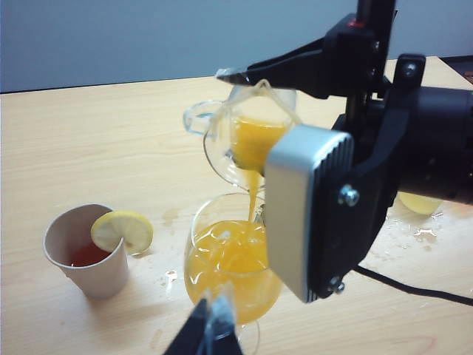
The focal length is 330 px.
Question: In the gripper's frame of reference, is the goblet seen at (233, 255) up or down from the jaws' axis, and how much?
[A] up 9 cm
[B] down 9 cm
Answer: [B] down 9 cm

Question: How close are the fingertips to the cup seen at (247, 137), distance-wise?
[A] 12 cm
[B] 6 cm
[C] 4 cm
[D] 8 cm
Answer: [A] 12 cm

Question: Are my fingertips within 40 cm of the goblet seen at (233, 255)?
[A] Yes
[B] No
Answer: [A] Yes

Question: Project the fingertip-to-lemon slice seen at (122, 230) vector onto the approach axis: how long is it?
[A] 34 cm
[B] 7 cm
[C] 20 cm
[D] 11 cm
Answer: [C] 20 cm

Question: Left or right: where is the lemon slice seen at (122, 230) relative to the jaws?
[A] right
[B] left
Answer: [B] left

